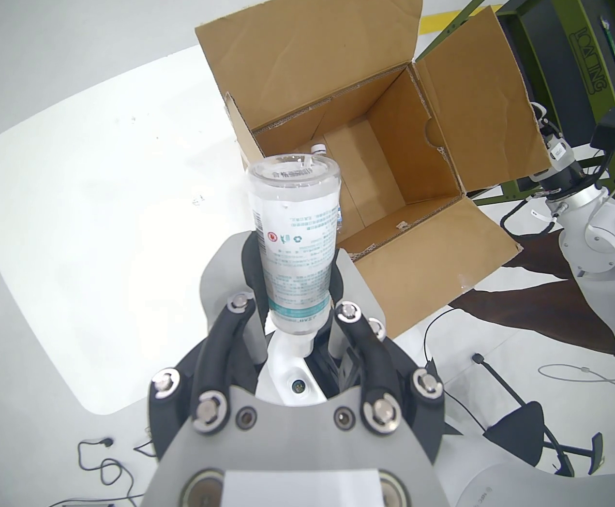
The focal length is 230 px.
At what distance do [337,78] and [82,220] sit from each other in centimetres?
51.0

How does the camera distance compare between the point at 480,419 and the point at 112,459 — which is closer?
the point at 112,459

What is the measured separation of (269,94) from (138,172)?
0.305 metres

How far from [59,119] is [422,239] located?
0.680 m

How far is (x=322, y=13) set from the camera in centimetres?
25.6

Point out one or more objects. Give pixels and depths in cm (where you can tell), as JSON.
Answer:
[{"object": "clear bottle", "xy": [292, 215]}, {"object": "teal-printed label", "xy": [296, 260], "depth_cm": 10.5}]

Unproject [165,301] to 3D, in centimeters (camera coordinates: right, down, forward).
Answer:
(-28.7, 9.7, 44.9)

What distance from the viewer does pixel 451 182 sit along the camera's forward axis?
402 millimetres

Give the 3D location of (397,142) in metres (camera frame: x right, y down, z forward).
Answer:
(0.181, -0.224, 0.469)

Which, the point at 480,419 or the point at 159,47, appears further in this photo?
the point at 480,419

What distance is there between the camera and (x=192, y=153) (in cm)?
44.0

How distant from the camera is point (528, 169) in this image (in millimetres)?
315

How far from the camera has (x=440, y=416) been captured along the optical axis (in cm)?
6.5

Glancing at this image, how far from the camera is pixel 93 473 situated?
973mm

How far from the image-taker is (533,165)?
30.7 cm

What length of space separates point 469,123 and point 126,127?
589 mm

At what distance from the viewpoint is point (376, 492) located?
0.148 feet

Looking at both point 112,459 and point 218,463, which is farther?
point 112,459
